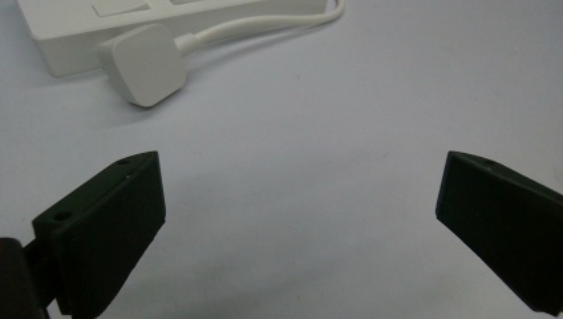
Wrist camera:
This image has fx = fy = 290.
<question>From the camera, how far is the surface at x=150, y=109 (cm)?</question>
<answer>16.1 centimetres</answer>
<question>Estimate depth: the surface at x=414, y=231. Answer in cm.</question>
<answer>14.6 centimetres</answer>
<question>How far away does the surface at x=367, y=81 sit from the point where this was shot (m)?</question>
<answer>0.211 metres</answer>
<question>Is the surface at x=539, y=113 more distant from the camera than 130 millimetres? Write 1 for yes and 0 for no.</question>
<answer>1</answer>
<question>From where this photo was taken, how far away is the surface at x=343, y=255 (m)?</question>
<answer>0.132 metres</answer>
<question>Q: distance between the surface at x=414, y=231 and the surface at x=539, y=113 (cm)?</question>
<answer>17.6 centimetres</answer>
